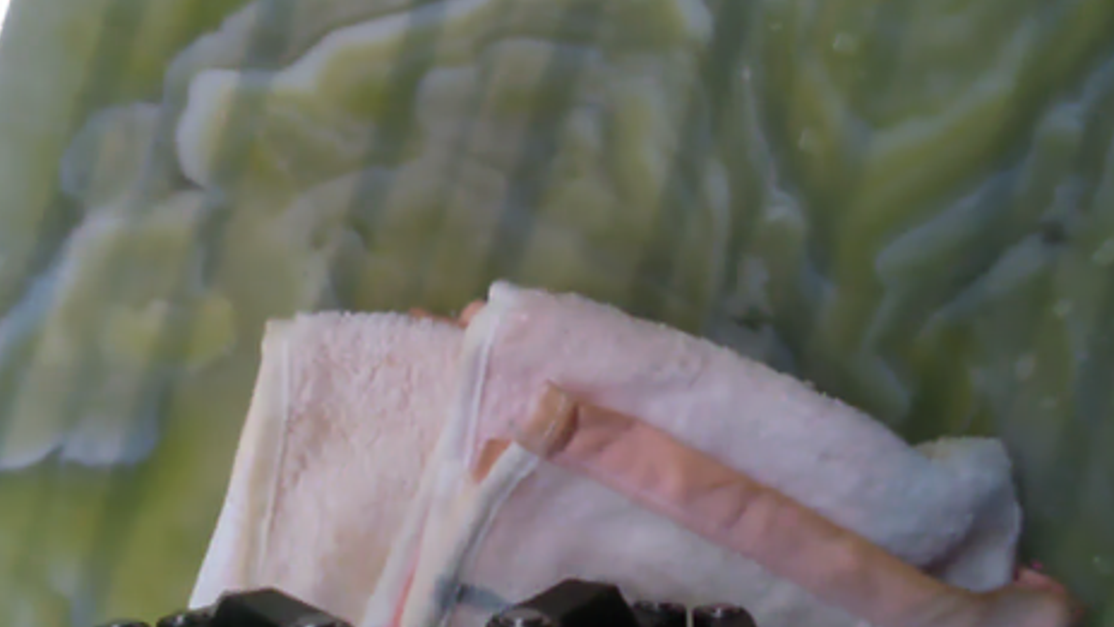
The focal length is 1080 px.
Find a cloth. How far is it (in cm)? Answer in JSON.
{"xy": [642, 464], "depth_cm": 24.9}
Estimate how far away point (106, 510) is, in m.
0.298
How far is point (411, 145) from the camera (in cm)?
29.6
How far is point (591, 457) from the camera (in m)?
0.251
